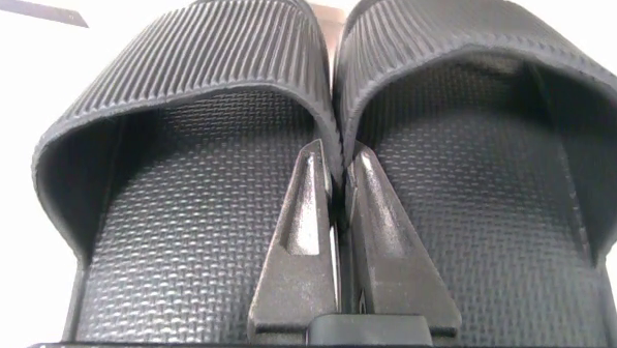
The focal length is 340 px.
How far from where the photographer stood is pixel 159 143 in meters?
0.163

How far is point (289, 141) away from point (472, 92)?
93 millimetres

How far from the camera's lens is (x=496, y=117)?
16.4cm

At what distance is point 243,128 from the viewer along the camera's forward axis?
0.167 m

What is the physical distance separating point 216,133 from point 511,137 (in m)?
0.142

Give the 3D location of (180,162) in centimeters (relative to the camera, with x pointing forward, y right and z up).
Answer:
(15.9, -6.0, 0.6)

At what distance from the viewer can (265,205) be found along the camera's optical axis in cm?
14.6

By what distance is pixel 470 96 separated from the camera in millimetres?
167

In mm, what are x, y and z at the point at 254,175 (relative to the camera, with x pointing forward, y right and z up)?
(155, -24, -1)

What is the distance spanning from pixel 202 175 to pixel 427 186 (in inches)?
3.98

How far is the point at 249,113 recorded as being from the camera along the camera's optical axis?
6.66 inches

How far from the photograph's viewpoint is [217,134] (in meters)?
0.167

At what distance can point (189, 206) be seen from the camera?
0.481 feet

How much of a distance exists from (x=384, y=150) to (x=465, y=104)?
50 mm
